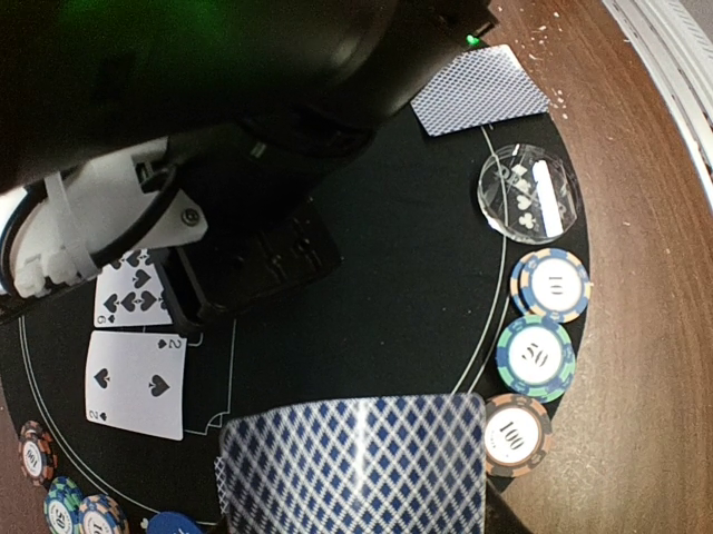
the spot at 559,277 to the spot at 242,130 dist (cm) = 16.3
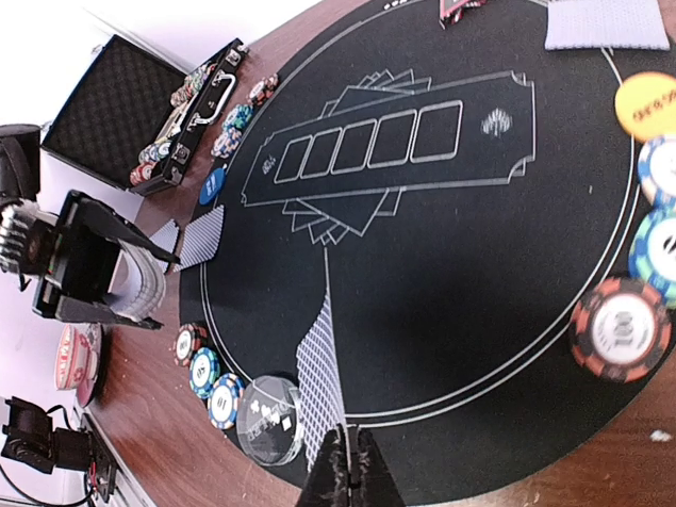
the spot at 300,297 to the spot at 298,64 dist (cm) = 30.5
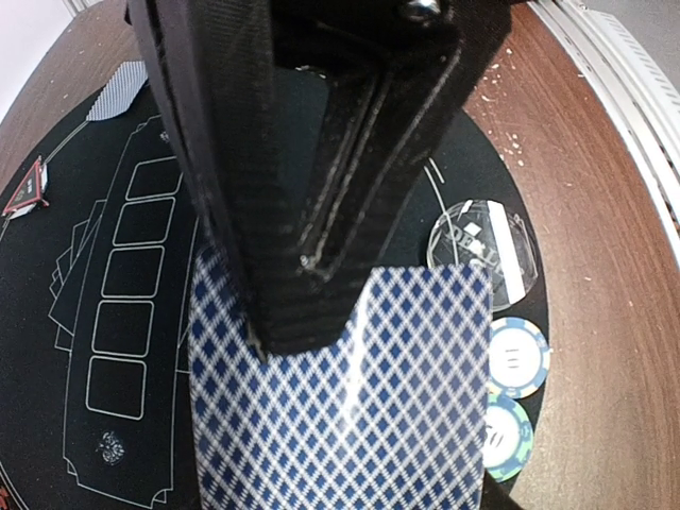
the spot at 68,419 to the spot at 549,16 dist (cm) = 54.8
